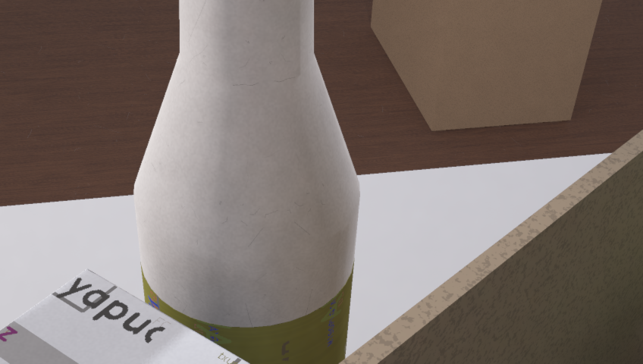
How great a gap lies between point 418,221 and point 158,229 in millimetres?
248

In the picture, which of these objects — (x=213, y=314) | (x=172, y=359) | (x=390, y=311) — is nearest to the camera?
(x=172, y=359)

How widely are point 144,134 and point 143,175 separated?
1.417 metres

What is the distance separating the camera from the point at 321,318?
21.9 cm

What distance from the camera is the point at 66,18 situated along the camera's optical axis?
1981 mm

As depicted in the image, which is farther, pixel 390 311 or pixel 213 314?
pixel 390 311

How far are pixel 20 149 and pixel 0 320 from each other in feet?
4.087

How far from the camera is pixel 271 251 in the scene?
0.197 meters

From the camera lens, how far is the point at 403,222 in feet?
1.415

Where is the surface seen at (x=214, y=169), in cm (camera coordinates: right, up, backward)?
(-2.5, 0.3, -19.0)

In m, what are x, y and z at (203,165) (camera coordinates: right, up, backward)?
(-0.027, 0.004, -0.191)

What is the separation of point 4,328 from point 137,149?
1.396m

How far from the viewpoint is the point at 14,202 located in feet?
4.602

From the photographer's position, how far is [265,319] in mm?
209

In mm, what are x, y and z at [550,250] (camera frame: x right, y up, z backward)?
(47, -14, -168)

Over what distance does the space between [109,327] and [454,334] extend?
0.081 m

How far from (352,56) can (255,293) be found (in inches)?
67.77

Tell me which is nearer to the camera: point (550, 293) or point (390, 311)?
point (550, 293)

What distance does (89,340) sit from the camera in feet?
0.602

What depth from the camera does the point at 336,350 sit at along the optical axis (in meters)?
0.237

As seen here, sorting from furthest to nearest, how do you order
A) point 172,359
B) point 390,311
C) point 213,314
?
point 390,311, point 213,314, point 172,359

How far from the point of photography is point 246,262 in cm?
19.7

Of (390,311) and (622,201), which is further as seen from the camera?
(390,311)
